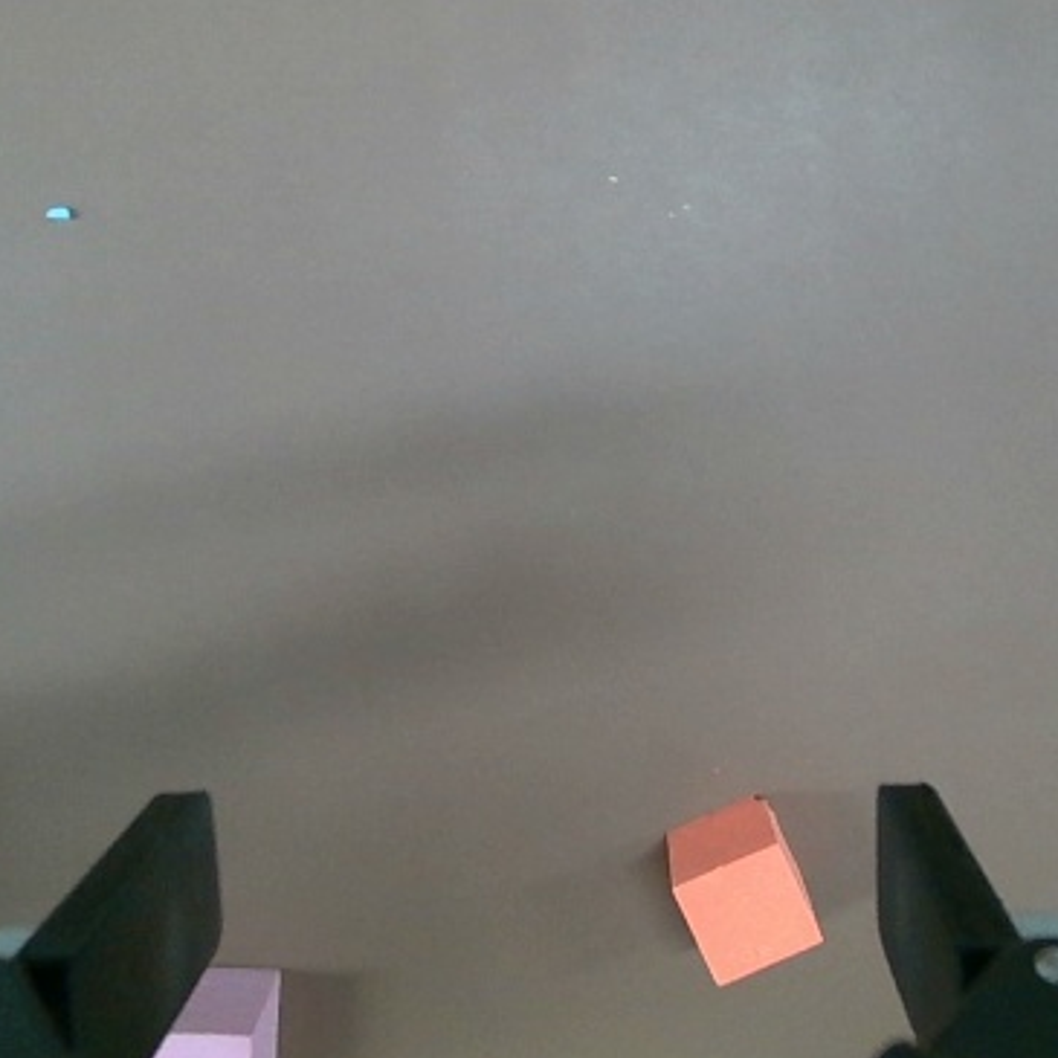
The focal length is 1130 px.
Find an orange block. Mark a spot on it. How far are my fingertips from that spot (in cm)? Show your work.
Where the fingertips would meet: pixel (550, 801), depth ≈ 16.4 cm
Orange block: pixel (743, 897), depth ≈ 57.1 cm
Ahead = object depth − fingertip depth = 57.1 − 16.4 = 40.7 cm
Right of the fingertips ≈ 7.2 cm
Down from the fingertips ≈ 19.8 cm
Distance = √(ahead² + right² + down²) = √(40.7² + 7.2² + 19.8²) = 45.8 cm
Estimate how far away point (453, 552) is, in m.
0.604
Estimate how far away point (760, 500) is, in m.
0.607
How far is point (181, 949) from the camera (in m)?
0.139
